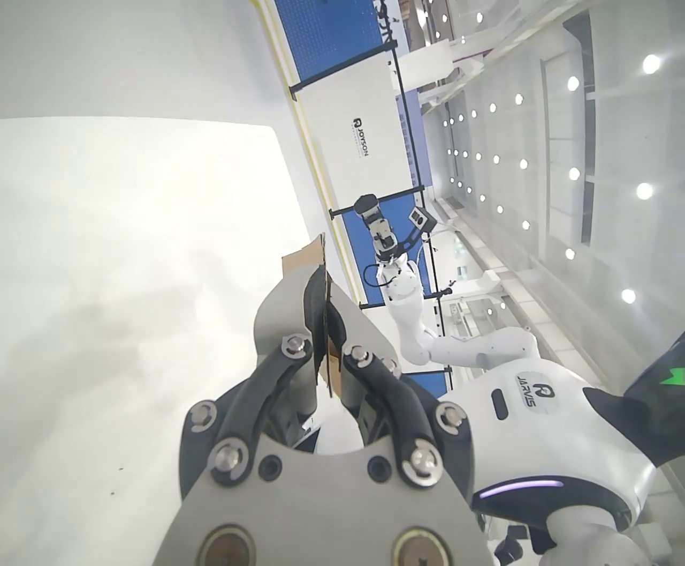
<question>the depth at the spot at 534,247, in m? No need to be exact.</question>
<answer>about 5.0 meters</answer>
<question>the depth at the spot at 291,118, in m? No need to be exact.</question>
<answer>about 2.6 meters</answer>
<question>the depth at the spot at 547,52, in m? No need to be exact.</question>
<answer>about 3.2 meters</answer>
